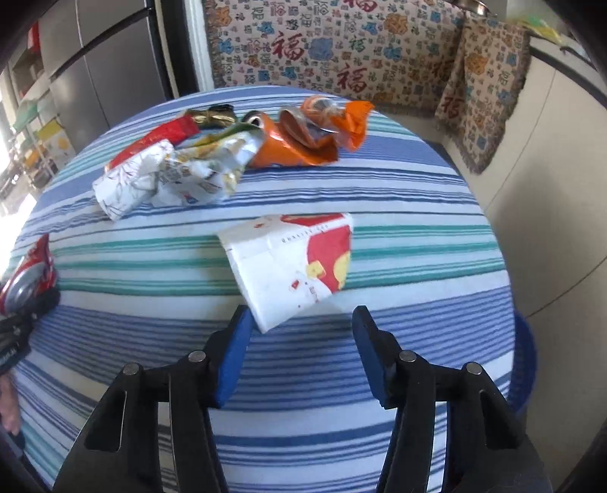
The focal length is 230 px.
Depth to the point at (x=313, y=222), please. Report lengths in centimetres. Just the number.
12.1
Depth to the point at (x=248, y=71), please. Report lengths in centimetres. Just the number.
66.6
Depth to the point at (x=138, y=325), please. Report lengths in centimetres. Just the number.
11.1
Depth to the point at (x=155, y=256), please. Report lengths in centimetres. Just the number.
13.9
Depth to the point at (x=343, y=68), please. Report lengths in centimetres. Just the number.
64.4
Depth to the point at (x=174, y=168), please. Report lengths in centimetres. Just the number.
13.7
Is the point at (x=163, y=392) out past 4.4 cm from the camera? True or false?
True.
I'm wondering how far the point at (x=248, y=71) is from the point at (x=138, y=325). Report lengths in centimetres. Just the number.
91.2
